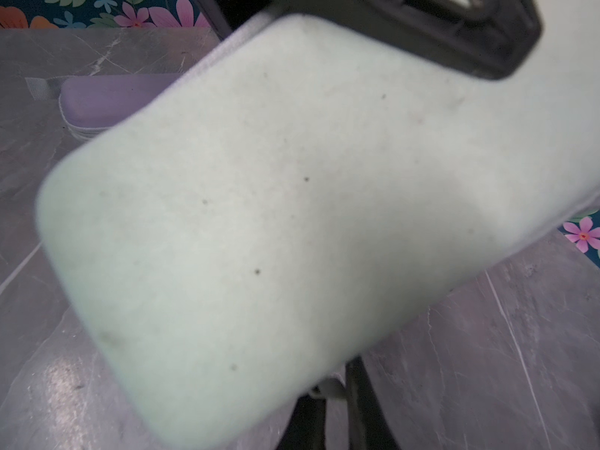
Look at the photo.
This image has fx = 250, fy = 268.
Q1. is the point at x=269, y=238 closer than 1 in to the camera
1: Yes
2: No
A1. 2: No

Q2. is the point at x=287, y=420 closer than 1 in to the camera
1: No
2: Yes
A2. 1: No

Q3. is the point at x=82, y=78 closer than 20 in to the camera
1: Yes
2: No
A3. 1: Yes

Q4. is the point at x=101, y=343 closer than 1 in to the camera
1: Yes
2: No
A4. 2: No

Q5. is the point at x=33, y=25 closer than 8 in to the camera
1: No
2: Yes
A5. 1: No

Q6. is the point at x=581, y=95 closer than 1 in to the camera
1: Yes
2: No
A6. 2: No

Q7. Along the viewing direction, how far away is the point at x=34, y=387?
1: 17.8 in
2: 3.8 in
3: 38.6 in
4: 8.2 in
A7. 4: 8.2 in

